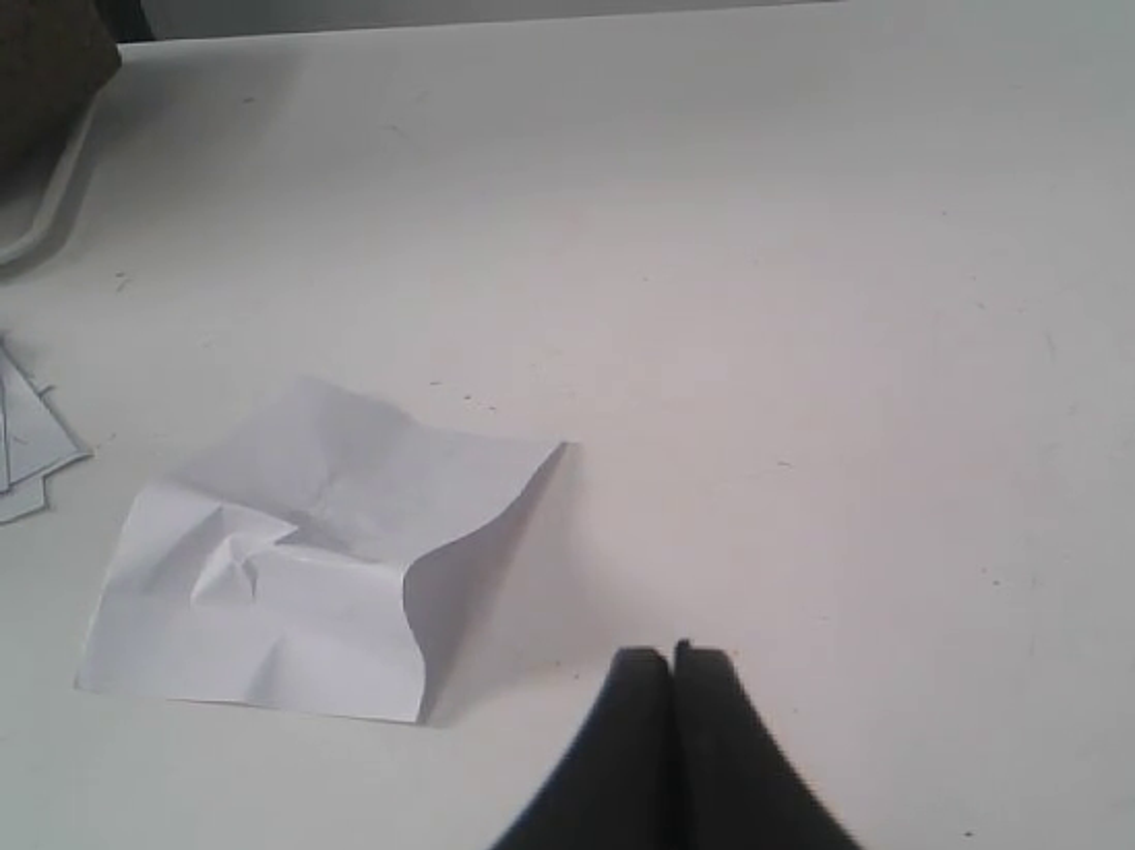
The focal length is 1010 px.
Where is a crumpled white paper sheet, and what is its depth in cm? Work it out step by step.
Position in the image: (313, 547)
Edge pixels: (128, 515), (476, 605)
Size in pixels = sqrt((476 - 128)^2 + (605 - 515)^2) = 359 px
Actual size ≈ 10.9 cm
Depth = focal length * actual size / size in pixels = 1010 * 10.9 / 359 = 30.7 cm
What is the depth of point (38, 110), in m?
0.515
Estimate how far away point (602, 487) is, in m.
0.338
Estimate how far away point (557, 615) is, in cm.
29.9
